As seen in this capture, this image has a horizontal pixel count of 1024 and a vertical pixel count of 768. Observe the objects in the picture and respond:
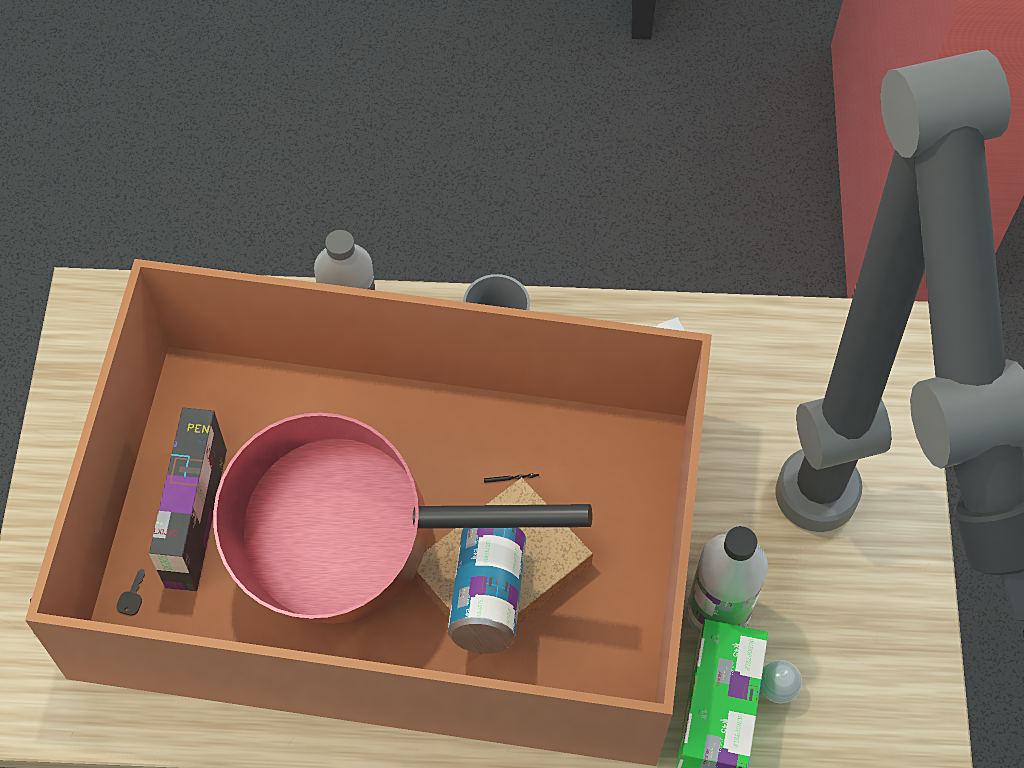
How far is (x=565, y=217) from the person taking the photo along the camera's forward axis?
9.684 ft

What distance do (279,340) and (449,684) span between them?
1.576 feet

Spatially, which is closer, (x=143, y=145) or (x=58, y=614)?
(x=58, y=614)

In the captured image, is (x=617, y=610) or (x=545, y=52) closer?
(x=617, y=610)

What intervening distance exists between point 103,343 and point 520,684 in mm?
671

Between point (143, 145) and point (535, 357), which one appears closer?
point (535, 357)

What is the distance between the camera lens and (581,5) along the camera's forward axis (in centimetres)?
318.4

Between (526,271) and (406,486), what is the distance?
1.221m

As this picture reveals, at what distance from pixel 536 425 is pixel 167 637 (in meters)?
0.490

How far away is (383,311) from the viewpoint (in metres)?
1.728

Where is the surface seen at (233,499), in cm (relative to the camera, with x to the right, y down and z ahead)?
(-27.9, 11.6, 167.0)

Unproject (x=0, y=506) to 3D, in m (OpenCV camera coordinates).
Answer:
(-0.822, 0.197, 2.675)

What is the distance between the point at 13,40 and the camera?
3.131 metres

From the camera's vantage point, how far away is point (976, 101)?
3.990 ft

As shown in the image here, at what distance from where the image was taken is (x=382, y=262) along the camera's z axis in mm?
2903

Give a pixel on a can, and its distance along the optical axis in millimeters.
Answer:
(487, 589), 1612 millimeters

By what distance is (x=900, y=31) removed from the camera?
2.531 m

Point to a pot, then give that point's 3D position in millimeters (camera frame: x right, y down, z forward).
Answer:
(338,518), at (-179, 139, 1719)

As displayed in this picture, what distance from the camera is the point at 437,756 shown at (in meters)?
1.652
